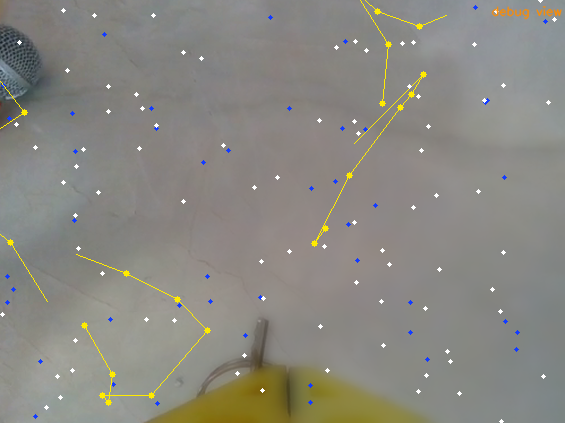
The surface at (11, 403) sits 235 mm from the camera.
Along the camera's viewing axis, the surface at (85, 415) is 223 mm out.
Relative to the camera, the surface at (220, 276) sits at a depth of 239 mm.
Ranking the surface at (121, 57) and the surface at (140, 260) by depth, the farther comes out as the surface at (121, 57).
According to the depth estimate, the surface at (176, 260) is 249 mm from the camera.
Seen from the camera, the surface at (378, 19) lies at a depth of 292 mm.
